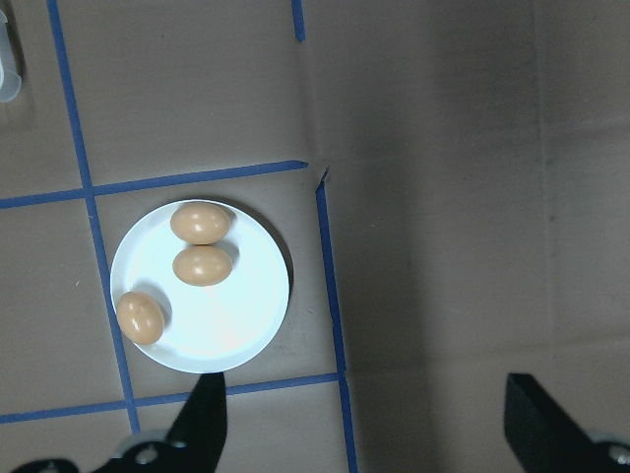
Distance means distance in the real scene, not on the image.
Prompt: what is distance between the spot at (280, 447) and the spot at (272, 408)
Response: Around 4.9 cm

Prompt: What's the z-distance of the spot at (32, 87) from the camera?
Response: Around 45.5 cm

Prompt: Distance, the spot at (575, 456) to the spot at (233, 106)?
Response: Around 42.7 cm

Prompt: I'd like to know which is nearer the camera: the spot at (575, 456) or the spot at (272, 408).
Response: The spot at (575, 456)

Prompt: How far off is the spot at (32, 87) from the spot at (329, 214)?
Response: Around 32.4 cm

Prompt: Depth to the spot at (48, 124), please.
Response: Around 46.0 cm

